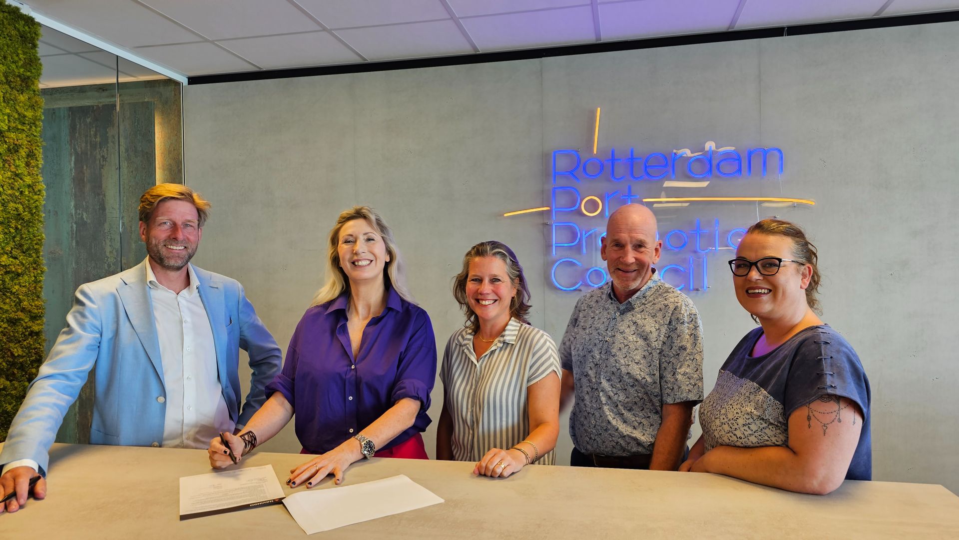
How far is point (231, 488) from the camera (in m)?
1.607
